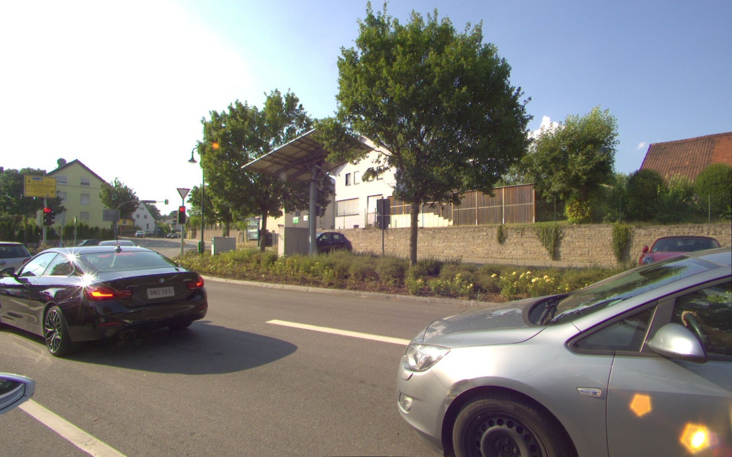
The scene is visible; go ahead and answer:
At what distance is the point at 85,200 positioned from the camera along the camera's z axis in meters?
59.8

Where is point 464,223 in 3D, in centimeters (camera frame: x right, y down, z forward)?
(734, -86, 2802)

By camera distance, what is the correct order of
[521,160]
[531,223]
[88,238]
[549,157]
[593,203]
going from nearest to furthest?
[521,160] < [549,157] < [593,203] < [531,223] < [88,238]

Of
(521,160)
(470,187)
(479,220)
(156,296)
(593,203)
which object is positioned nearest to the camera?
(156,296)

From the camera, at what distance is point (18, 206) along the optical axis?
40.8m

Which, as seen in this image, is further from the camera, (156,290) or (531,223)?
(531,223)

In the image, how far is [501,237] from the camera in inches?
917

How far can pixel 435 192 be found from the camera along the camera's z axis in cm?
1398

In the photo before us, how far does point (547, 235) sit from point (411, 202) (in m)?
13.9

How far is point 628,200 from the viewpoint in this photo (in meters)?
19.6

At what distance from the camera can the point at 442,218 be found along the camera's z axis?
98.4 feet

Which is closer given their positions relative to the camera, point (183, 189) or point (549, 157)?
point (549, 157)

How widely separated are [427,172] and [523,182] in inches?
701

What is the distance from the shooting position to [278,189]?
1794cm

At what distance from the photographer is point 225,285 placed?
12.2m

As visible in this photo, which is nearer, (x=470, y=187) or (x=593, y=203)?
(x=470, y=187)

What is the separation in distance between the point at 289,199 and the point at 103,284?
15.1 metres

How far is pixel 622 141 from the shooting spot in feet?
67.8

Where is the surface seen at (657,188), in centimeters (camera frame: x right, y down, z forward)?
(1459, -228, 1877)

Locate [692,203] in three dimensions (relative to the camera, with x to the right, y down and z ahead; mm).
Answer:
(15683, -1489, 18005)

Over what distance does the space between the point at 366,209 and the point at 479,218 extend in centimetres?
1559

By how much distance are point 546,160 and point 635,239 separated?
18.3 feet

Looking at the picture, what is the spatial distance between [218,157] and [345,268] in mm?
8756
